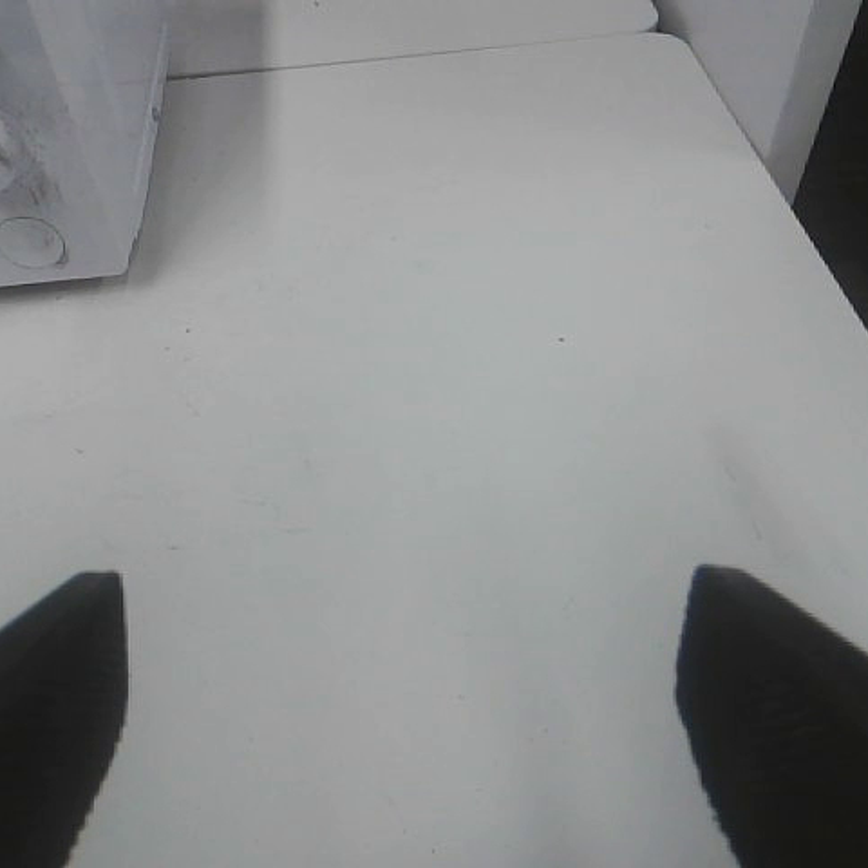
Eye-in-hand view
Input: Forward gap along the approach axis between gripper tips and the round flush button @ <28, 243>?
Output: 396 mm.
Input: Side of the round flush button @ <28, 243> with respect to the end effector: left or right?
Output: Left.
